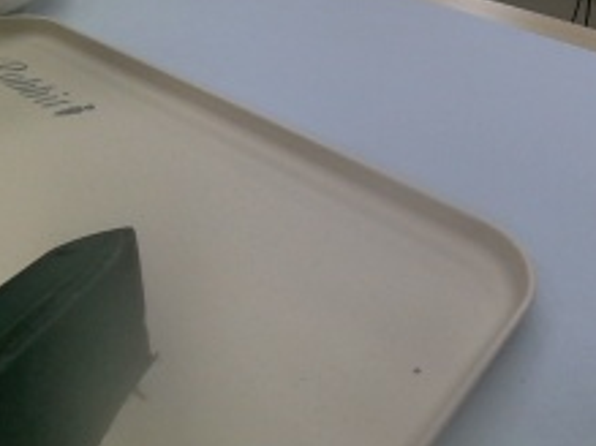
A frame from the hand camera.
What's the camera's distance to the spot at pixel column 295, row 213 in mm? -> 255
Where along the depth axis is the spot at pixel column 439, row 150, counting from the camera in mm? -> 294
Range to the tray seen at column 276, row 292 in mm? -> 221
